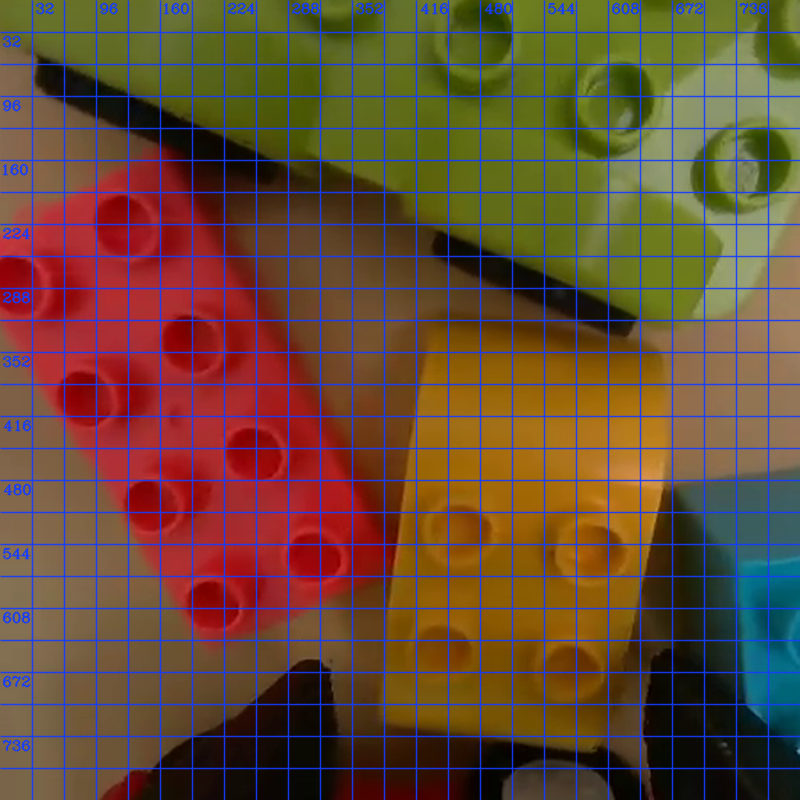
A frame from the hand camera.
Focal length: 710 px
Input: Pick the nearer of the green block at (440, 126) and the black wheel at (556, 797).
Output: green block
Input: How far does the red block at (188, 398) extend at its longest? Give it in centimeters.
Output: 6.3
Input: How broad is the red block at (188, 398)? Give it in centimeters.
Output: 3.2
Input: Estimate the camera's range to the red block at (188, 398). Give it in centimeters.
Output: 9.5
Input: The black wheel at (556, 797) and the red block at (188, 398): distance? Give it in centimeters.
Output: 7.6
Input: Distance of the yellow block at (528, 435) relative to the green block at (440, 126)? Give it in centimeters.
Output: 3.6
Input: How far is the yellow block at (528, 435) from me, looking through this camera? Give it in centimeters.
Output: 8.6
